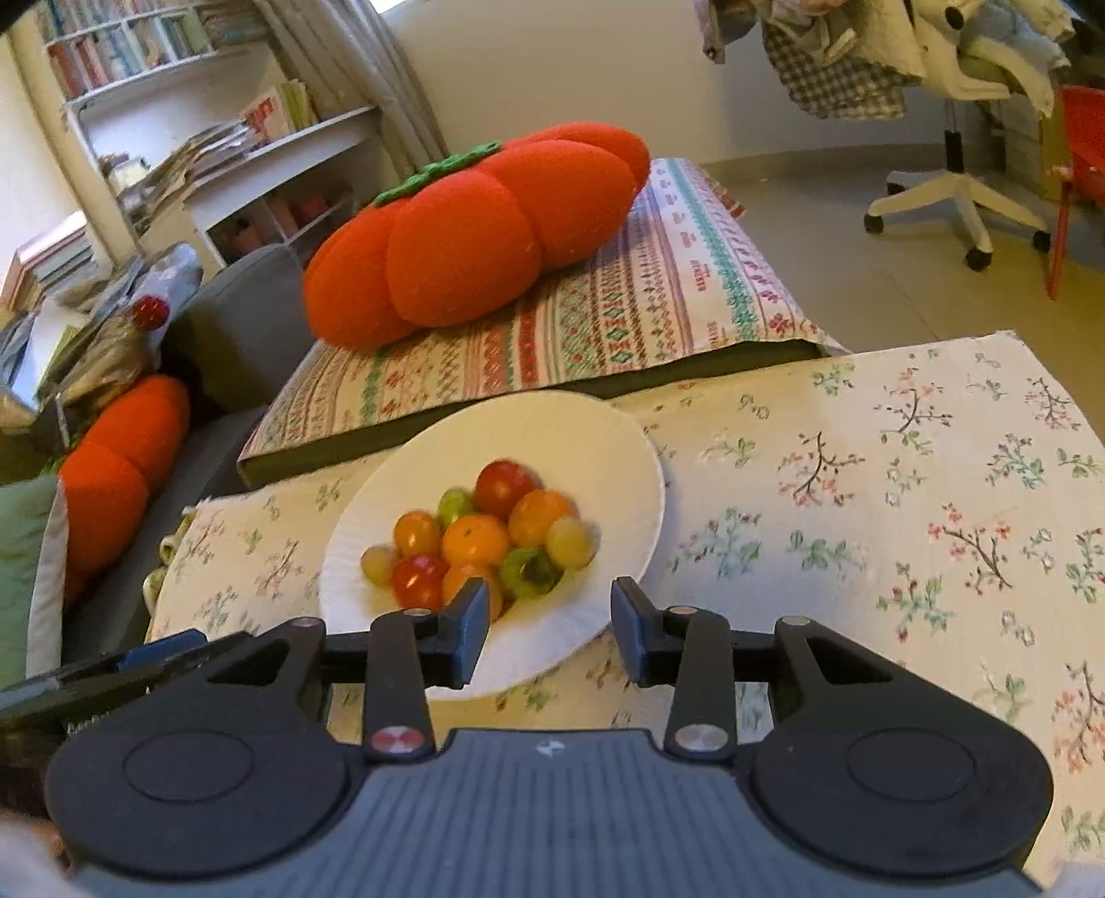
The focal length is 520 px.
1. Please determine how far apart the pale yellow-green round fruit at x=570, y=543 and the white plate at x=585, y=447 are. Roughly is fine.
74 mm
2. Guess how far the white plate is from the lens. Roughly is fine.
307 mm
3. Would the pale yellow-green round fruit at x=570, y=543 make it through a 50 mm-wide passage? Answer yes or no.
Yes
